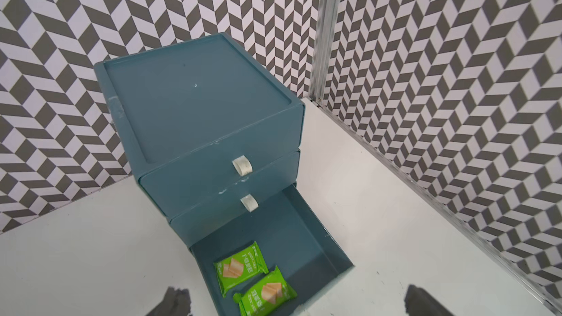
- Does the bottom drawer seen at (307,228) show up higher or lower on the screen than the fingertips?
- higher
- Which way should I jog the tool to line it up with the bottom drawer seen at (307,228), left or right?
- right
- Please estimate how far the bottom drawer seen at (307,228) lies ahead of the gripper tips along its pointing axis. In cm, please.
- approximately 26 cm
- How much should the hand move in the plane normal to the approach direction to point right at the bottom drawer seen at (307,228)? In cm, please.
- 4 cm right, 20 cm down
